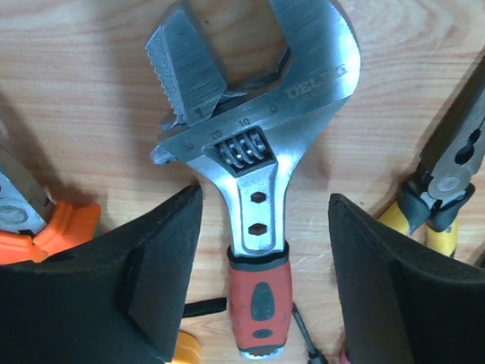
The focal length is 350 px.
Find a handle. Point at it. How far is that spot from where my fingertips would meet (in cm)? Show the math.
Where the fingertips would meet: pixel (262, 195), depth ~ 14.9 cm
Handle: pixel (262, 287), depth ~ 17.6 cm
Ahead = object depth - fingertip depth = 17.6 - 14.9 = 2.7 cm
Right of the fingertips ~ 0.0 cm
Down from the fingertips ~ 5.0 cm
Total distance = sqrt(ahead**2 + right**2 + down**2) = sqrt(2.7**2 + 0.0**2 + 5.0**2) = 5.7 cm
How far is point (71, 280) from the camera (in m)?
0.051
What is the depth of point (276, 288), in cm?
17.8
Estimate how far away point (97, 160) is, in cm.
13.4
